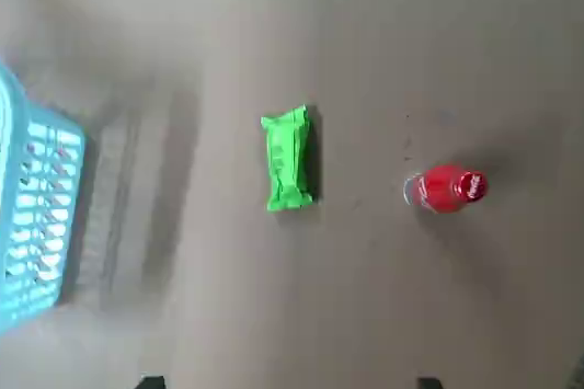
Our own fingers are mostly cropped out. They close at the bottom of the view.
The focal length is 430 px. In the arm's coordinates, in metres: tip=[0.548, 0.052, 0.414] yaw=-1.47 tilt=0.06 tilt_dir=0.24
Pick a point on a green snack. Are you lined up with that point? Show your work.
Green snack: at (288, 129)
Going straight down, the gripper lands at: (315, 257)
Gap right in the image ≈ -0.031 m
Gap up in the image ≈ 0.161 m
Image right, in the arm's axes = (cos(yaw), sin(yaw)) = (cos(-1.47), sin(-1.47)) = (0.101, -0.995)
Image up, in the arm's axes = (-sin(yaw), cos(yaw)) = (0.995, 0.101)
Move = gap right · image right + gap up · image up = -0.031 · (0.101, -0.995) + 0.161 · (0.995, 0.101) = (0.157, 0.047) m
Target = tip + move = (0.548, 0.052) + (0.157, 0.047) = (0.705, 0.099) m
Length of the move = √(0.157² + 0.047²) = 0.164 m
Lined up (within 0.02 m)? 0.164 ≥ 0.02, so no
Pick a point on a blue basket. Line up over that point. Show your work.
Blue basket: at (25, 149)
Going straight down, the gripper lands at: (315, 257)
Gap right in the image ≈ -0.285 m
Gap up in the image ≈ 0.126 m
Image right, in the arm's axes = (cos(yaw), sin(yaw)) = (cos(-1.47), sin(-1.47)) = (0.101, -0.995)
Image up, in the arm's axes = (-sin(yaw), cos(yaw)) = (0.995, 0.101)
Move = gap right · image right + gap up · image up = -0.285 · (0.101, -0.995) + 0.126 · (0.995, 0.101) = (0.097, 0.296) m
Target = tip + move = (0.548, 0.052) + (0.097, 0.296) = (0.645, 0.348) m
Length of the move = √(0.097² + 0.296²) = 0.311 m
Lined up already (within 0.02 m)? 0.311 ≥ 0.02, so no
